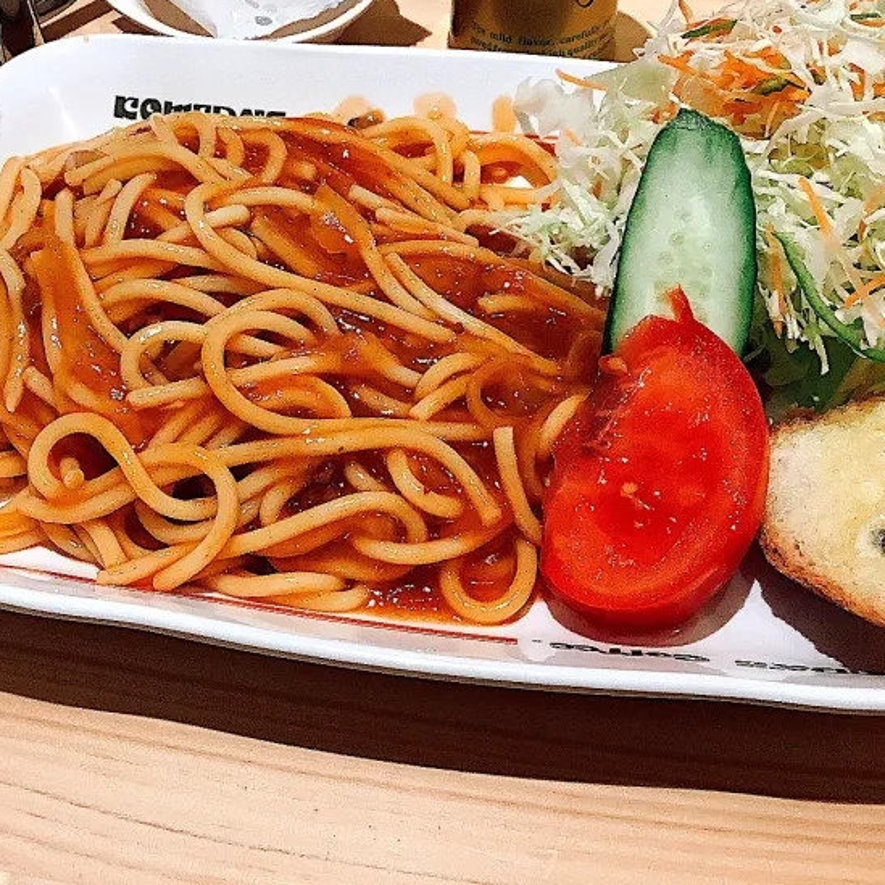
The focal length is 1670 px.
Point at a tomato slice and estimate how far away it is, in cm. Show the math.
Position in the image: (656, 479)
Edge pixels: (614, 627), (702, 324)
Size in the image = sqrt((702 - 614)**2 + (627 - 324)**2) = 316 px
Physical size ~ 6.9 cm
Depth = focal length * physical size / size in the image = 1670 * 6.9 / 316 = 36.5 cm
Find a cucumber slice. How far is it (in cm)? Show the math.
Position in the image: (687, 232)
Edge pixels: (671, 313), (703, 116)
Size in the image = sqrt((703 - 671)**2 + (313 - 116)**2) = 200 px
Physical size ~ 4.7 cm
Depth = focal length * physical size / size in the image = 1670 * 4.7 / 200 = 39.2 cm
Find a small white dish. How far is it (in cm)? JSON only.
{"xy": [150, 21], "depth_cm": 50.8}
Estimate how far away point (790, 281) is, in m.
0.406
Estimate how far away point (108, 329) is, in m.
0.399
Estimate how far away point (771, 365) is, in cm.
41.1
